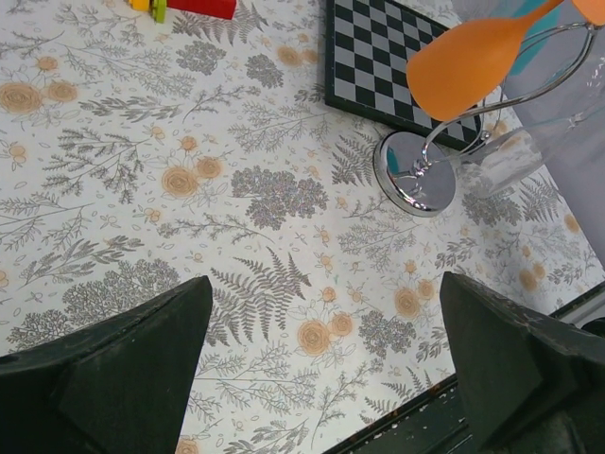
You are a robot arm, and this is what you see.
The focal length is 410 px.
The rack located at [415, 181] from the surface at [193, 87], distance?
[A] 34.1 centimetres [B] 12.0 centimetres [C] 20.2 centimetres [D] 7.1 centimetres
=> A
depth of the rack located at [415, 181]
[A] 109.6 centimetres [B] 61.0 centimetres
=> B
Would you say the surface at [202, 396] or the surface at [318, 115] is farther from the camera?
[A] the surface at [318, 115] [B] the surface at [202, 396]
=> A
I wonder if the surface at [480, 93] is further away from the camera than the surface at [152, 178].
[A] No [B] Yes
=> A
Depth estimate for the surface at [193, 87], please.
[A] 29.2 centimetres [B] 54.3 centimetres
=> B
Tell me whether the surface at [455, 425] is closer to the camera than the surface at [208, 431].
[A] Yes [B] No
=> B
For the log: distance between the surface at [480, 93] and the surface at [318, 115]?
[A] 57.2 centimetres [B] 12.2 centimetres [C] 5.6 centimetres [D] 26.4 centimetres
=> D
